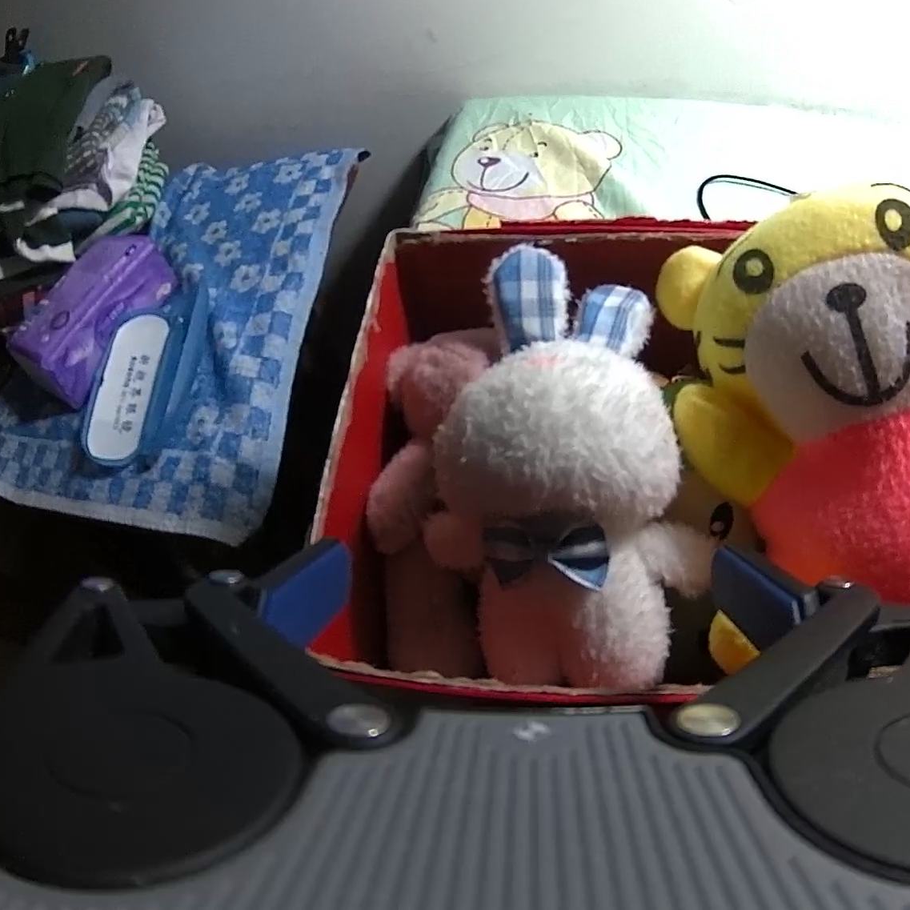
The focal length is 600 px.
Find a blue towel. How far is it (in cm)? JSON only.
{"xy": [253, 229], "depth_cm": 50.1}
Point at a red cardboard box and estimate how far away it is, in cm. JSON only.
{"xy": [426, 286], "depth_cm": 26.9}
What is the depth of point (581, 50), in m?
0.534
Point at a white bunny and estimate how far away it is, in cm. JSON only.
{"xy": [555, 452], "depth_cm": 16.5}
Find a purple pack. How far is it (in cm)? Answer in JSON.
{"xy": [119, 275], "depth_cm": 40.5}
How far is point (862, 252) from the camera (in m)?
0.163
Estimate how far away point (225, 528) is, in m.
0.338
